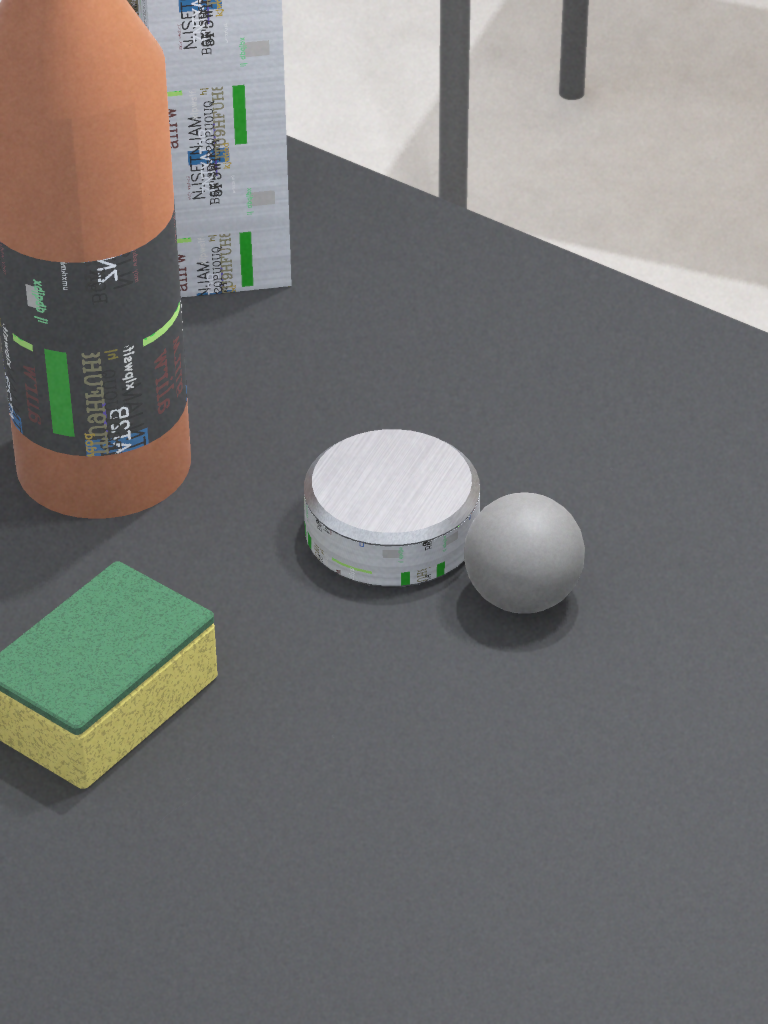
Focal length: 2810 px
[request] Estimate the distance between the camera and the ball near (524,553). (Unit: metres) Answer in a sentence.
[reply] It's roughly 1.29 m from the lens.
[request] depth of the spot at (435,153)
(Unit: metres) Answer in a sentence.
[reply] The camera is 2.98 m from the spot at (435,153).
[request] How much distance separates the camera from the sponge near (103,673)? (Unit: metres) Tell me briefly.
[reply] Maybe 1.24 m.
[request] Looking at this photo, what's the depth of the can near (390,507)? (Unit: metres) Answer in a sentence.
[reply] I'd estimate 1.33 m.
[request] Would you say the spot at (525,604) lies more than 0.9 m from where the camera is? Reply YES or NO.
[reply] YES.
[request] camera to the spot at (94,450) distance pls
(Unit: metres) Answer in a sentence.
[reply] It's about 1.35 m away.
